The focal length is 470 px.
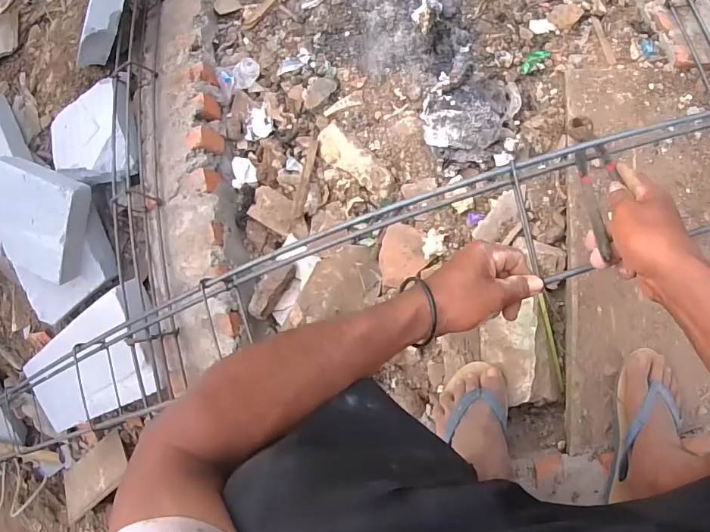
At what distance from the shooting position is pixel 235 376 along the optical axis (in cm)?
30.8

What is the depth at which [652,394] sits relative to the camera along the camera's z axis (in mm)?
531

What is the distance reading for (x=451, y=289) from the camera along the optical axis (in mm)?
396

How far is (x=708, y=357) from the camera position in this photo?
0.268 m

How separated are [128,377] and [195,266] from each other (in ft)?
0.950

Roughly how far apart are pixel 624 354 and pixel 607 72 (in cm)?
46.7

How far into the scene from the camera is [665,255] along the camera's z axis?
0.964ft

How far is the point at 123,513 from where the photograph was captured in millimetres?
229

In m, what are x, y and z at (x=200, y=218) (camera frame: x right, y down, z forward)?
(-0.274, -0.084, 0.785)

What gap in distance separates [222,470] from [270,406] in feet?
0.184

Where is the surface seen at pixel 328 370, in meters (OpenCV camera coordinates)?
(-0.021, 0.077, 0.345)

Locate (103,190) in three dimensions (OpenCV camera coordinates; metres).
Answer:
(-0.587, -0.179, 0.949)

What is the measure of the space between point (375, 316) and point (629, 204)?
0.236 meters

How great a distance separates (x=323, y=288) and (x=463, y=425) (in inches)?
12.46

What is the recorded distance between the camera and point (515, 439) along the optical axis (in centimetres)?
70.0

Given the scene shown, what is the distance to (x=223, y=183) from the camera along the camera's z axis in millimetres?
836

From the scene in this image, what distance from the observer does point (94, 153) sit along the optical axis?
32.60 inches
